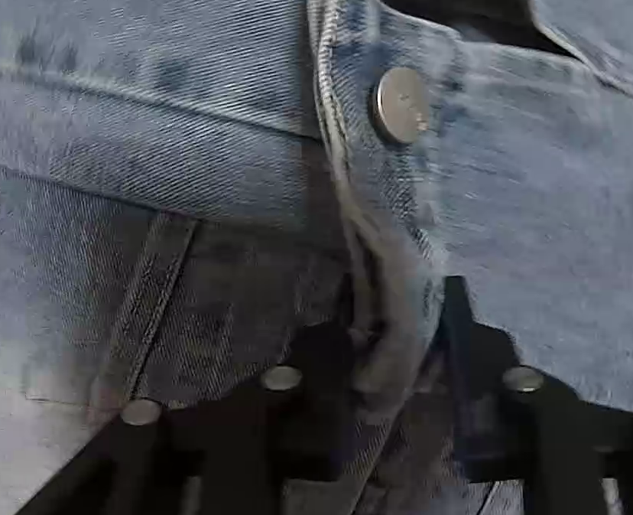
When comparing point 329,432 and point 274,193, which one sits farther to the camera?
point 274,193

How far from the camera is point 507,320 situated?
0.423ft

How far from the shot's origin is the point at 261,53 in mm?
116

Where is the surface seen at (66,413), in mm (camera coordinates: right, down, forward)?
(-81, 52, 129)

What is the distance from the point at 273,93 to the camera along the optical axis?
11.8 cm

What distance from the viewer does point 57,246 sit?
0.121m

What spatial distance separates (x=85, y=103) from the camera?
0.115 meters

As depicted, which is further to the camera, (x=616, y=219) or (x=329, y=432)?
(x=616, y=219)

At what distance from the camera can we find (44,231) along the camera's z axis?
0.120 meters

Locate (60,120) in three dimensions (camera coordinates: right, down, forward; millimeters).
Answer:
(-74, -34, 115)

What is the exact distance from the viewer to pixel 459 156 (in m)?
0.123

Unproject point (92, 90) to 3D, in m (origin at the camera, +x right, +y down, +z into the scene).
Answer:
(-0.064, -0.043, 0.114)

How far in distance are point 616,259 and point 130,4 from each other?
0.553 ft

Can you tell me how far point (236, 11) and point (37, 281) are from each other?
96mm

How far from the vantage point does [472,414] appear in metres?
0.078

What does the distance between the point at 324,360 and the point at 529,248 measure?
73 mm

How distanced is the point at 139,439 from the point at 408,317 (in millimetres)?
69

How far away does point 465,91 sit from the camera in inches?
4.70

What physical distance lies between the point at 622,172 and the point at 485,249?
0.055m

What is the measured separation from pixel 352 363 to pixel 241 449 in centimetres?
3.1
